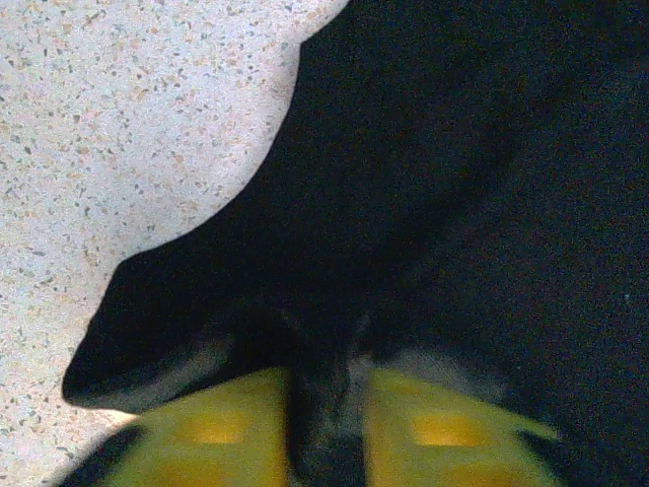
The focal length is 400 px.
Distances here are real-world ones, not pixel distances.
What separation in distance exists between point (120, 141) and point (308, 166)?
84mm

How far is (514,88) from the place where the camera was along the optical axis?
190 mm

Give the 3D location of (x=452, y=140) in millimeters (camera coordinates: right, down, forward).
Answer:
(61, -49, 187)

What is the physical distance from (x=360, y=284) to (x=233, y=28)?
128mm

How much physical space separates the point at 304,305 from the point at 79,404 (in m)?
0.096

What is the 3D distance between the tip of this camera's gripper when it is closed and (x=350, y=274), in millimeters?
86

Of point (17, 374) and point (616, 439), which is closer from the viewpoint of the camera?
point (17, 374)

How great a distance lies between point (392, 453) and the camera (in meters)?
0.071

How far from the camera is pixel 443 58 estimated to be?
0.187m

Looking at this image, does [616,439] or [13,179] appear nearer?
[13,179]

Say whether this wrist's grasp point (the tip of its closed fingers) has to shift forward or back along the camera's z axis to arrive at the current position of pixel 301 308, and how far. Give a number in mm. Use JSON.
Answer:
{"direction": "forward", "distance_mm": 78}

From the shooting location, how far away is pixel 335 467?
16.8cm

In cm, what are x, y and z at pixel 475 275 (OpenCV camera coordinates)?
(7.0, 1.5, 18.4)

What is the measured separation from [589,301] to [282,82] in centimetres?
18.1

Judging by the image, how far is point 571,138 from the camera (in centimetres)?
19.3

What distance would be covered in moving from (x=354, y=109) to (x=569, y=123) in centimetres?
10.8

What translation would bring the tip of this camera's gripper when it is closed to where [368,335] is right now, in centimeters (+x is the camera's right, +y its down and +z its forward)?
(1.9, 0.8, 8.6)

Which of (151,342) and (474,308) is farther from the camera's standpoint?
(474,308)

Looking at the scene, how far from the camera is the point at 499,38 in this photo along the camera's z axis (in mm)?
189

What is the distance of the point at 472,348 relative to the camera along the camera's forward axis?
0.603ft

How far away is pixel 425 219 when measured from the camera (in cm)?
18.1

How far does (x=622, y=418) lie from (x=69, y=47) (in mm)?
310

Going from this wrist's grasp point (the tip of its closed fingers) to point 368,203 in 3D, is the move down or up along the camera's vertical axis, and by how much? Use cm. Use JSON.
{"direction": "up", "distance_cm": 5.2}

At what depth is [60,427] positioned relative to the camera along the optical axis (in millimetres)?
172

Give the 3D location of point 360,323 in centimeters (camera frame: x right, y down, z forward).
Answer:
(1.6, 3.6, 17.8)
